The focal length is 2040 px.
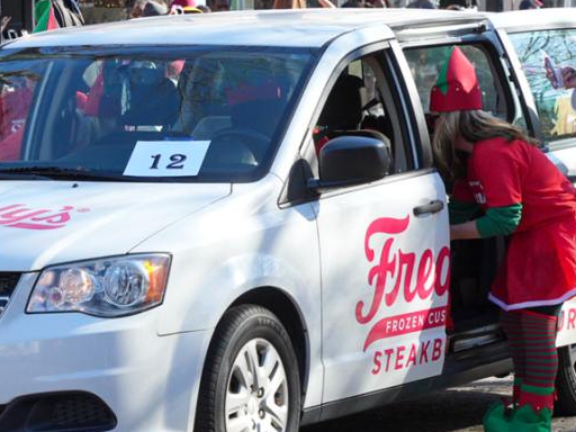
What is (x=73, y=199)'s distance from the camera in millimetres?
6816

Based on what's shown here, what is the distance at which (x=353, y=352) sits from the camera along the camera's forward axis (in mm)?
7305

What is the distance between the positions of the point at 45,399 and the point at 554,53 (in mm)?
3332

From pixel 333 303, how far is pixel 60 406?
1.18 m

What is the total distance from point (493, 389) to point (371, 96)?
1923 millimetres

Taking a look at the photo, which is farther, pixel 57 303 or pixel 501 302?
pixel 501 302

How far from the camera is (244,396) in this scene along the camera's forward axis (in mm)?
6761

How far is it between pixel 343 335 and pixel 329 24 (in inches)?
50.3

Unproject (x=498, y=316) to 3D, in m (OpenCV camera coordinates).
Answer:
(0.85, 0.41, 8.24)

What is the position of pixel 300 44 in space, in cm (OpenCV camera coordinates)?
(5, -63, 750)

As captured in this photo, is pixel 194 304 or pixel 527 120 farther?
pixel 527 120

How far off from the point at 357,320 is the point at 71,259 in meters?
1.33

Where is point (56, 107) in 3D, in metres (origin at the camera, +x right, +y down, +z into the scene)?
(-0.85, -0.40, 7.57)

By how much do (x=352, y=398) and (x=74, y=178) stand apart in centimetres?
128

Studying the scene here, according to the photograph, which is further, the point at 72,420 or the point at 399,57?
the point at 399,57

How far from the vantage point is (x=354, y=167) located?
22.9 ft

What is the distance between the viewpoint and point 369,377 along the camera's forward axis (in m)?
7.40

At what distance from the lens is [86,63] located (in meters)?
7.72

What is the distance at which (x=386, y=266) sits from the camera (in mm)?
7405

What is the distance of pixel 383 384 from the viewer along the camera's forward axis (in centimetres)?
748

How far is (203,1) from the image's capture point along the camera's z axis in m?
26.9
